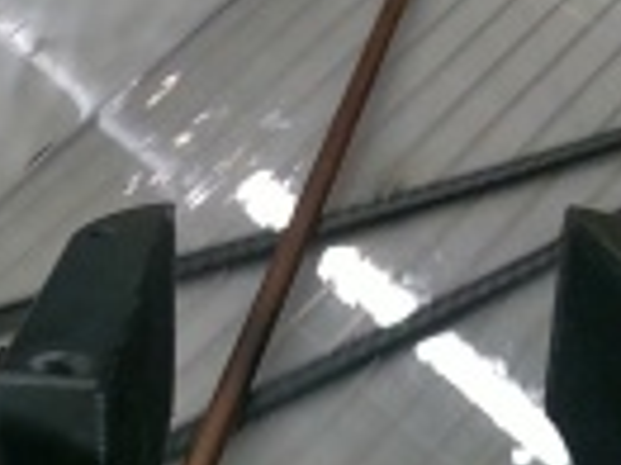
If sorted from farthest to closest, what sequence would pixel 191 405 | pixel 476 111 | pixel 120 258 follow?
pixel 476 111 > pixel 191 405 > pixel 120 258

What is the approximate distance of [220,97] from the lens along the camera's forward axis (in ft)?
0.86

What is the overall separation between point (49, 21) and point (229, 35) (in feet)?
0.18

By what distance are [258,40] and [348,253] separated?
68 mm

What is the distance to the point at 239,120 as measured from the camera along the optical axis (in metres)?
0.26

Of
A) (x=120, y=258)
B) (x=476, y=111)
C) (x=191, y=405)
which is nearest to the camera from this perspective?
(x=120, y=258)

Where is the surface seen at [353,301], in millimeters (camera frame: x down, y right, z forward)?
(15, 9, 234)

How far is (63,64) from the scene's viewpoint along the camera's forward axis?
0.25 meters

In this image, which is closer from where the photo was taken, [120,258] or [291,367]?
[120,258]

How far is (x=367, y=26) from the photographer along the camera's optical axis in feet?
0.89

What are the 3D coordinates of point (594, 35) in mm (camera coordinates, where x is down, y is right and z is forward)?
(-50, 71, 261)

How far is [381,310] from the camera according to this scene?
0.760ft

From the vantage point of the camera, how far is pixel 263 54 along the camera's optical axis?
26.9cm

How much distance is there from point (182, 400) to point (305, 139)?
0.235 feet

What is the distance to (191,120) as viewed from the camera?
26.2 cm

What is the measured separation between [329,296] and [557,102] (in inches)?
2.93

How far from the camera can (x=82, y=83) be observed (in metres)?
0.26

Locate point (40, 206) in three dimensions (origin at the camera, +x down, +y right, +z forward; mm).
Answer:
(-7, -67, 254)

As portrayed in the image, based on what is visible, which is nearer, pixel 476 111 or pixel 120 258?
pixel 120 258

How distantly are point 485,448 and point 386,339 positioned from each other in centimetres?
3.1

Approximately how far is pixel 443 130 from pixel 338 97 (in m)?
0.03

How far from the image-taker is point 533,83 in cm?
25.6

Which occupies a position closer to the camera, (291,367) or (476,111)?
(291,367)
